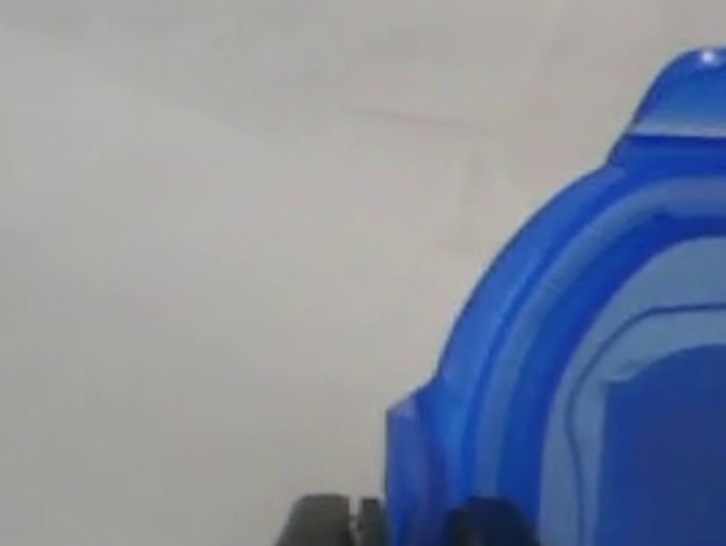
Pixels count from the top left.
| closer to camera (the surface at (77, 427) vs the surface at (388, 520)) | the surface at (388, 520) |
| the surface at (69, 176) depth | 43 centimeters |
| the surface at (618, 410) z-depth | 16 centimeters |
